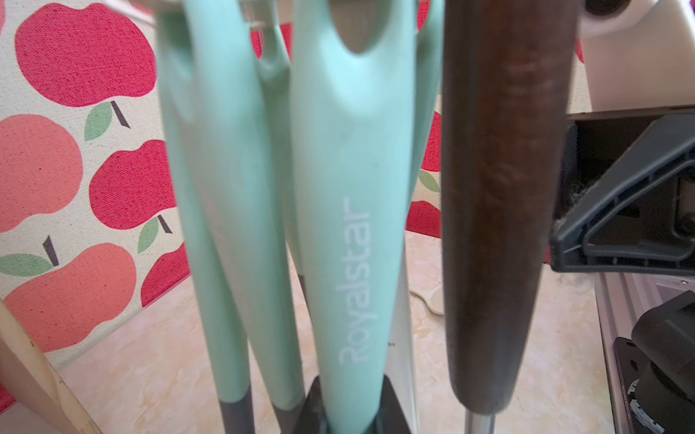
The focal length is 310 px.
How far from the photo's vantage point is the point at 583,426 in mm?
362

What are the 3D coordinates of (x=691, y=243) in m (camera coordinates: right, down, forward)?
(0.142, 0.010, 0.127)

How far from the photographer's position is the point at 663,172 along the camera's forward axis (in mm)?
123

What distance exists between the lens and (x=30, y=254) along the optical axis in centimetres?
44.9

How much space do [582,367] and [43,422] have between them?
716 millimetres

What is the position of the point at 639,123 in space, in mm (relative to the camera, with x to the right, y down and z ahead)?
(132, -40, 139)

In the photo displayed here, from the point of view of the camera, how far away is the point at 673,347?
0.295 m

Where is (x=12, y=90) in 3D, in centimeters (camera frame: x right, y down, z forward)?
(-43.8, -15.6, 41.0)

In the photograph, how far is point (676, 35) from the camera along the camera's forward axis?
0.120 metres

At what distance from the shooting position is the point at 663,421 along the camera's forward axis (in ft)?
1.091

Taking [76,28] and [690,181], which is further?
[76,28]

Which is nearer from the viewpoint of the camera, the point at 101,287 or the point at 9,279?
the point at 9,279

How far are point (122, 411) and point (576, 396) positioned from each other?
1.918ft

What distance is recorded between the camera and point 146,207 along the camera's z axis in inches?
22.62

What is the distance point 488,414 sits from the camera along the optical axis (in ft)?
0.267

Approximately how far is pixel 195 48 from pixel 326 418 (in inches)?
3.05

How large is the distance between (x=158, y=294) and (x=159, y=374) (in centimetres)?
19.7

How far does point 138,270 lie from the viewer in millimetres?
578

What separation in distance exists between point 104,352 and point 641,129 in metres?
0.674

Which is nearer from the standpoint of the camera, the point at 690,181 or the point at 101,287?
the point at 690,181

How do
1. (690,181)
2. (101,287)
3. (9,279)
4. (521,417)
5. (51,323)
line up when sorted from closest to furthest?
(690,181), (521,417), (9,279), (51,323), (101,287)

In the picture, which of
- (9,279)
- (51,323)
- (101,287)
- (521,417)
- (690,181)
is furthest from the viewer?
(101,287)

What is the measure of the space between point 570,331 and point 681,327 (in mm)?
182
